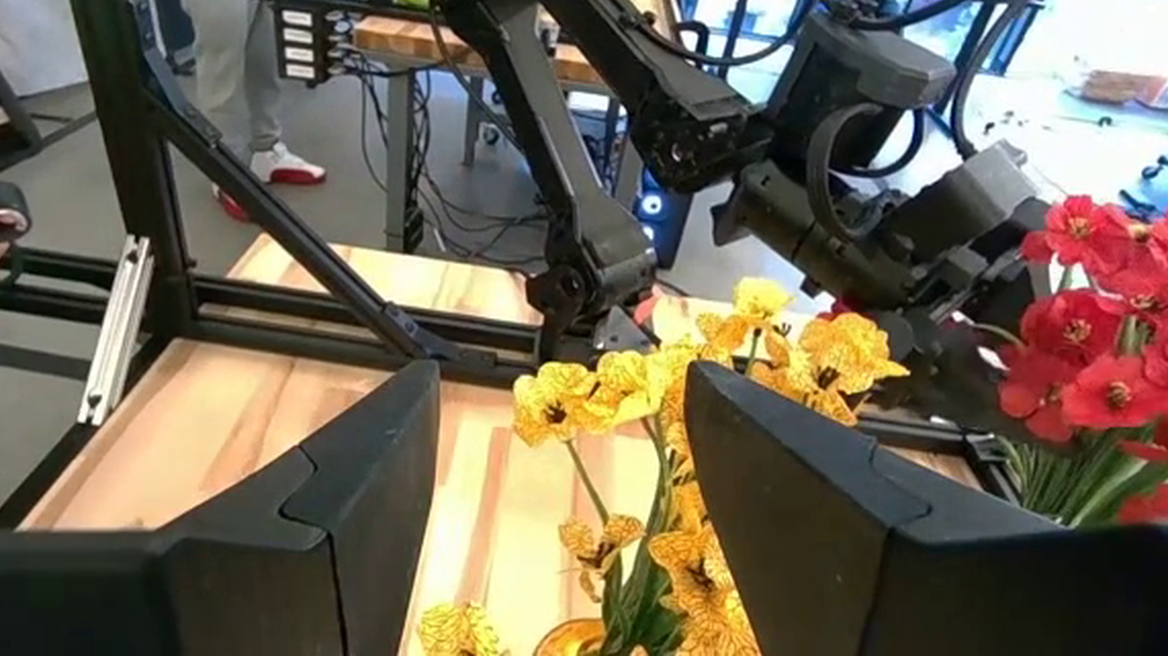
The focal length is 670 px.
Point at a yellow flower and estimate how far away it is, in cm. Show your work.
Pixel: (594, 550)
Edge pixels: (561, 525), (614, 560)
Apparent size = sqrt((614 - 561)^2 + (560 - 525)^2) = 64 px
Physical size ≈ 2.1 cm
Depth = focal length * physical size / apparent size = 670 * 2.1 / 64 = 22.0 cm
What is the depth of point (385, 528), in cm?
7.2
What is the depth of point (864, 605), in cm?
6.5
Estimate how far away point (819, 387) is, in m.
0.25
